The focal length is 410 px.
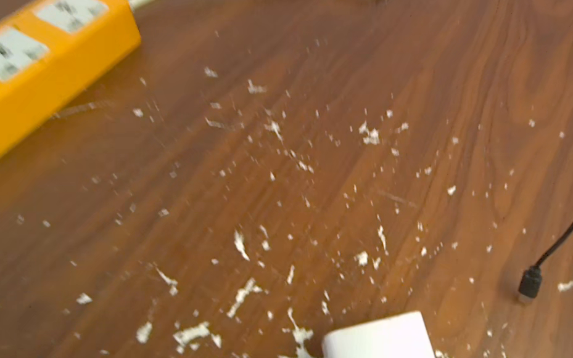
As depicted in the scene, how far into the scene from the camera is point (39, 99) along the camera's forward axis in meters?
0.29

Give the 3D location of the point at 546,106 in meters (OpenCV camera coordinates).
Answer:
(0.217, -0.056, 0.311)

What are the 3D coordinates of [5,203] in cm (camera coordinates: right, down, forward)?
(-15.4, 1.2, 26.4)

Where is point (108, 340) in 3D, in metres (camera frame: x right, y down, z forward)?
(-0.084, 0.073, 0.223)

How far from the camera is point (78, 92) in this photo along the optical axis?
308mm

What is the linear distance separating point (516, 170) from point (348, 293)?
15.4 centimetres

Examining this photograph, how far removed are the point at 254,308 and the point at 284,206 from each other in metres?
0.06

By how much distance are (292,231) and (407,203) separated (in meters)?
0.08

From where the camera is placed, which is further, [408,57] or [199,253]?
[408,57]

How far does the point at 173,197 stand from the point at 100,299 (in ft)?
0.20

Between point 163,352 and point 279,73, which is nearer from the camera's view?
point 163,352

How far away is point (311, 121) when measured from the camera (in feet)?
0.97

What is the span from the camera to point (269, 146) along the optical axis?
0.934 feet

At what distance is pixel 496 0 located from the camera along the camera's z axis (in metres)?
0.38

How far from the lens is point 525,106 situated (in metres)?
0.31

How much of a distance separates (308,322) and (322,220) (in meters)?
0.06

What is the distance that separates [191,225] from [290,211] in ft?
0.19

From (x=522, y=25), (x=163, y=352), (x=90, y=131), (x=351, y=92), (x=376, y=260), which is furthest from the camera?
(x=522, y=25)

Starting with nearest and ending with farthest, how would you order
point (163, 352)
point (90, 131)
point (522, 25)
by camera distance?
1. point (163, 352)
2. point (90, 131)
3. point (522, 25)

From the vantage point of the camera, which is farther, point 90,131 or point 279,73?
point 279,73

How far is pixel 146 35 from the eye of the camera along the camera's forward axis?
0.34 metres

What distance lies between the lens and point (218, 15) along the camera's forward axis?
0.35 m

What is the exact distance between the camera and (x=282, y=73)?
0.32 m
